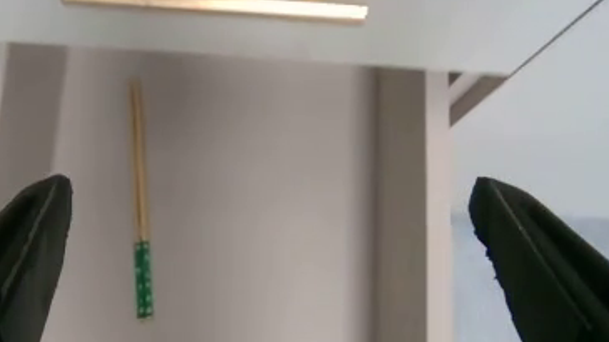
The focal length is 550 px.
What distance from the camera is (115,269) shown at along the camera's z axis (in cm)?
50.7

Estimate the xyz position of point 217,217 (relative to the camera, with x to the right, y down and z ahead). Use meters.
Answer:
(-0.087, 0.046, 0.534)

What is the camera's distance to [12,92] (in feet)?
1.318

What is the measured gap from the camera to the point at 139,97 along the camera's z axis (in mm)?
537

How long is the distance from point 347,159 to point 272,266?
5.16 inches

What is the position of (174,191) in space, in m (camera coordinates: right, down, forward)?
(-0.130, 0.020, 0.532)

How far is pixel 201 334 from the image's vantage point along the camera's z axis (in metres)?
0.507

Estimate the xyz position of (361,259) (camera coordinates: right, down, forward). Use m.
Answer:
(0.054, 0.087, 0.544)

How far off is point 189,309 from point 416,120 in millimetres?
269

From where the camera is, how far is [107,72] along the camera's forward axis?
53.3 centimetres

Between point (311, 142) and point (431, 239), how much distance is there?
0.622 feet

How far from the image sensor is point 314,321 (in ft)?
1.719

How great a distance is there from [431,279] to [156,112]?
1.015 ft

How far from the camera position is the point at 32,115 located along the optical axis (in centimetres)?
44.4

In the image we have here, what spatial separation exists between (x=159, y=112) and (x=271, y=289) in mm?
209

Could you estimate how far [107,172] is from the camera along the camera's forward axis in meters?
0.523

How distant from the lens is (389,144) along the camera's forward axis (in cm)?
51.8

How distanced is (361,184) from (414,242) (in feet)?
0.437

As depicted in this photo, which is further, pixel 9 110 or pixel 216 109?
pixel 216 109
